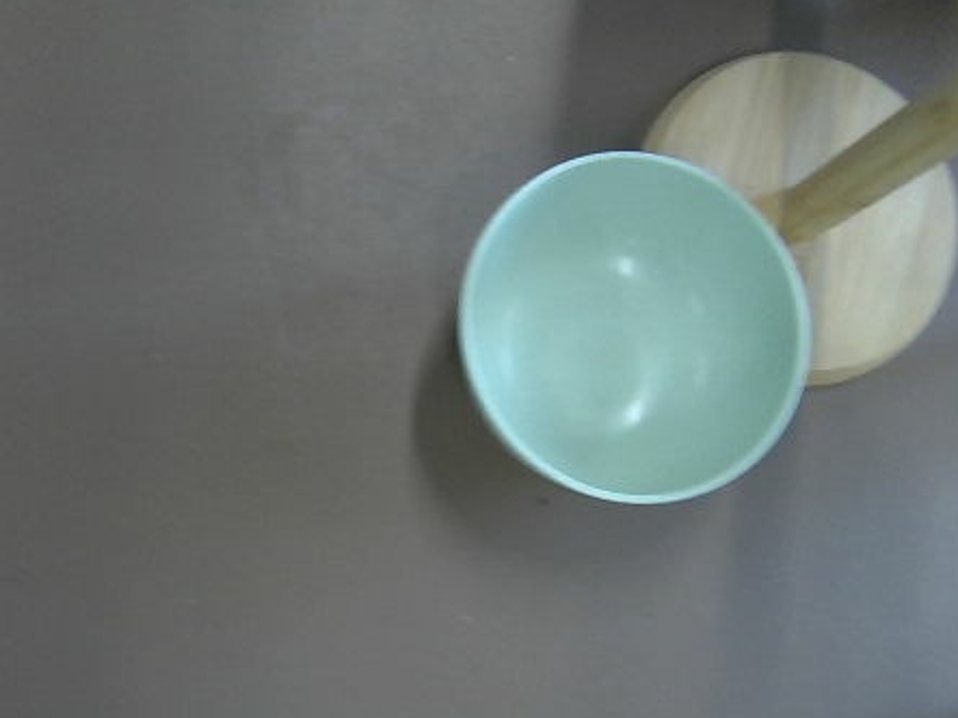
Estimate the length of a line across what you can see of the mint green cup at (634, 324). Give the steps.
True size: about 13.2 cm
Edges: (634, 154), (634, 502)
Apparent size = 502 - 154 = 348 px
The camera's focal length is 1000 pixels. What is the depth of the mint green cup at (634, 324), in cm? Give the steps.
Distance from the camera = focal length * true size / apparent size = 1000 * 13.2 / 348 = 37.9 cm
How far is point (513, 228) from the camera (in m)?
0.376
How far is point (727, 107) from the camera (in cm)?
43.7
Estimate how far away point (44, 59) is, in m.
0.408
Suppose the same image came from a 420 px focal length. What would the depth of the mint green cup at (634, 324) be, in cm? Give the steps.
Distance from the camera = focal length * true size / apparent size = 420 * 13.2 / 348 = 15.9 cm
